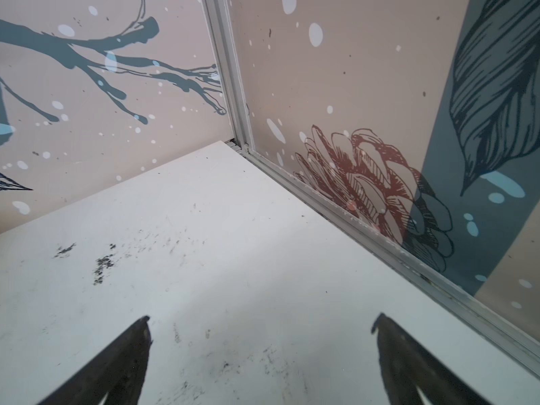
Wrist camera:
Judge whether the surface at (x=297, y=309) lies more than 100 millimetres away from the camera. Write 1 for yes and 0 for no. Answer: 1
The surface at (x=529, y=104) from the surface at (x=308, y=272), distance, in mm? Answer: about 217 millimetres
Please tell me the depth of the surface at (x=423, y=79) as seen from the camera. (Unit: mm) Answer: about 201 millimetres
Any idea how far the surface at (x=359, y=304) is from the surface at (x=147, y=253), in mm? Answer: about 275 millimetres
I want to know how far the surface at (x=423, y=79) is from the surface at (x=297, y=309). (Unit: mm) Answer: about 231 millimetres
